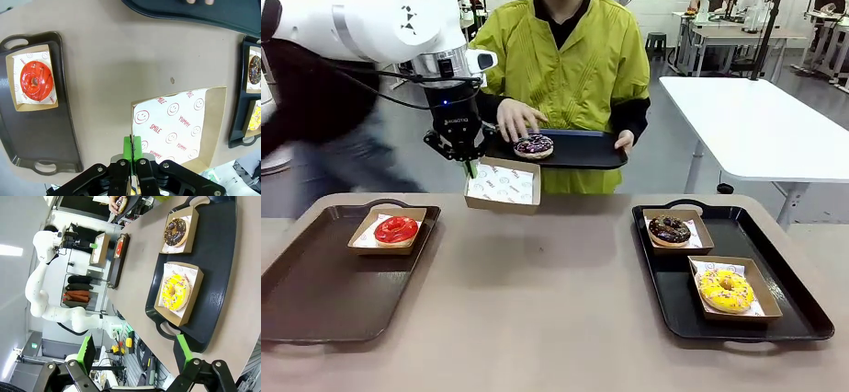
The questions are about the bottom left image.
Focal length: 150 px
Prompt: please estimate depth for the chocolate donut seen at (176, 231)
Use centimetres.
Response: 39.2

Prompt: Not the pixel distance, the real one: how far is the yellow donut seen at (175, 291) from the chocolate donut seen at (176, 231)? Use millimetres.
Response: 181

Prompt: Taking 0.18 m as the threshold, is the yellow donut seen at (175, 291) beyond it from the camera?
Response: yep

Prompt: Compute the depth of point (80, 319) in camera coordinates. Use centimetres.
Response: 101.9

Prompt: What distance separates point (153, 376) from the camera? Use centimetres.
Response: 62.2

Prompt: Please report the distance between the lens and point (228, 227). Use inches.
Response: 10.1

